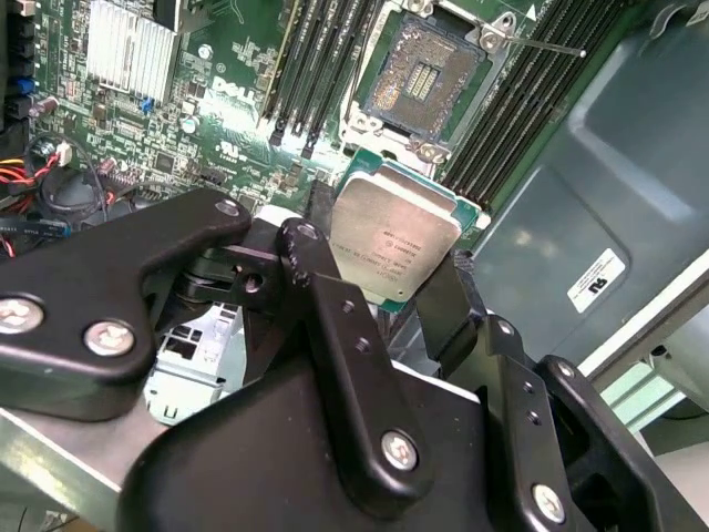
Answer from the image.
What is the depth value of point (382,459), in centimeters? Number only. 5.9
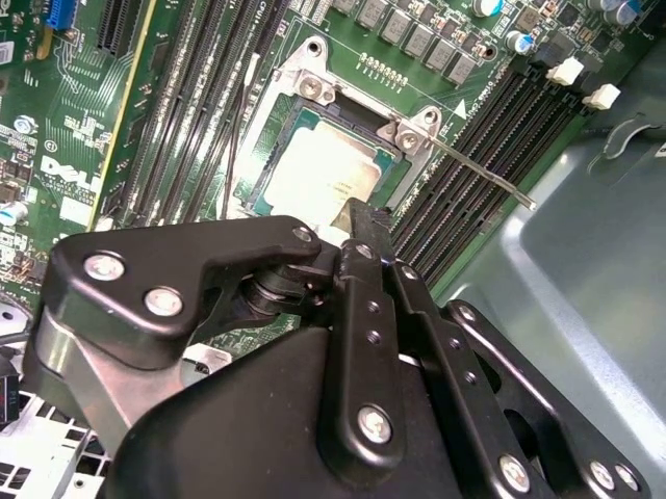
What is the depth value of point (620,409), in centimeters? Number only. 12.5
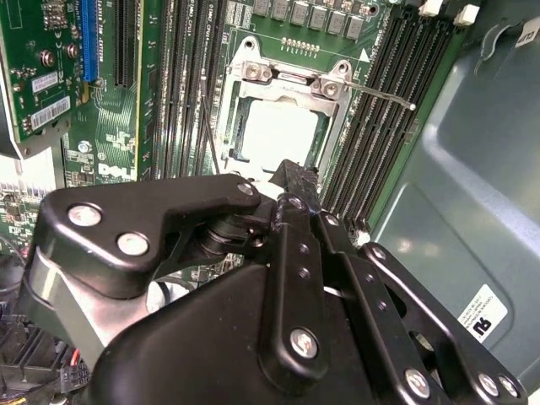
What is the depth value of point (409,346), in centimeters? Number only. 7.7
